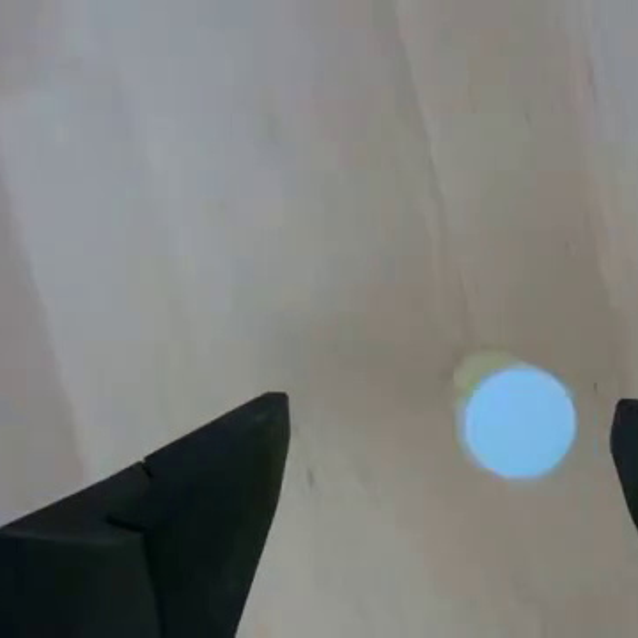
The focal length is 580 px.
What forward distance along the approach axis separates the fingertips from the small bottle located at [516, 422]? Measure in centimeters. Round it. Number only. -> 2
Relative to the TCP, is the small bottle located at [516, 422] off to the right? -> Yes.
